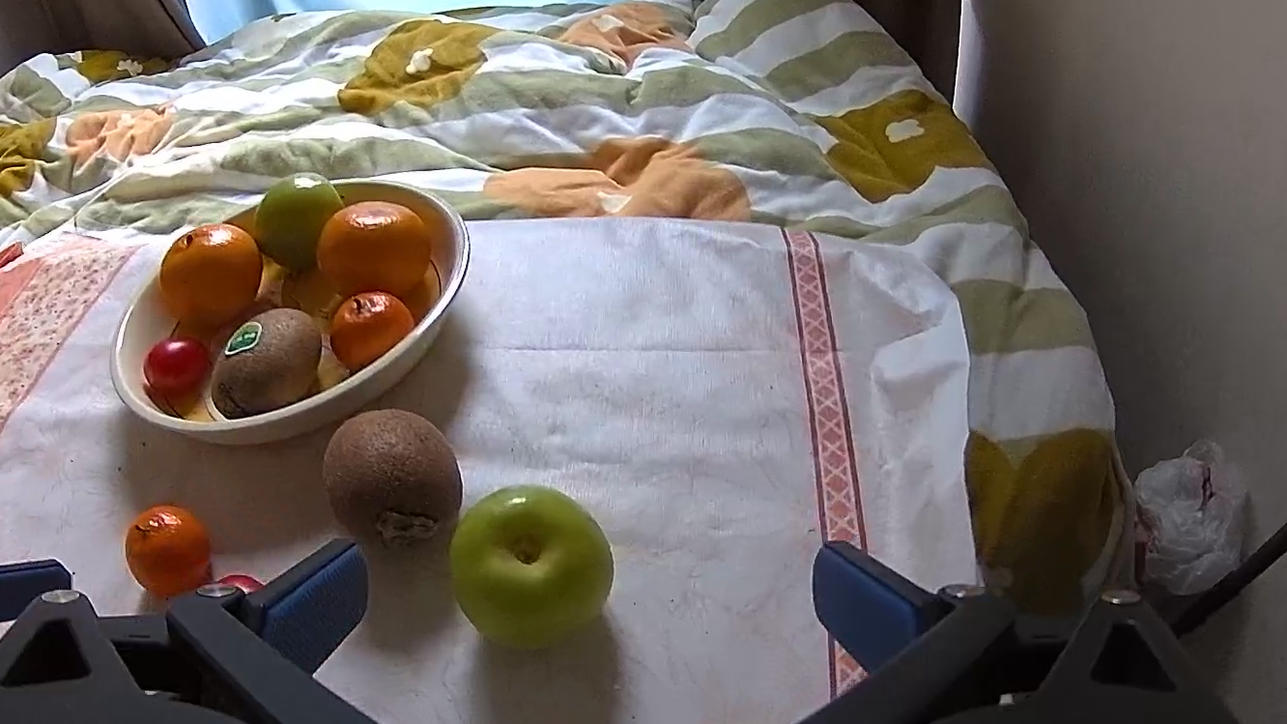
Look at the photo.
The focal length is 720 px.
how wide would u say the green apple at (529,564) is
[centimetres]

Roughly 5.0 cm

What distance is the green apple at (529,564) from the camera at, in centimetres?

Roughly 21.1 cm

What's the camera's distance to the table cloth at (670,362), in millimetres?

Roughly 325 mm

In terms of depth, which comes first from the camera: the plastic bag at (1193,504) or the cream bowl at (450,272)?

The cream bowl

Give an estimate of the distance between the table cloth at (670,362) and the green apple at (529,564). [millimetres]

Roughly 141 mm

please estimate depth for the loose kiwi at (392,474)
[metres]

Roughly 0.243 m

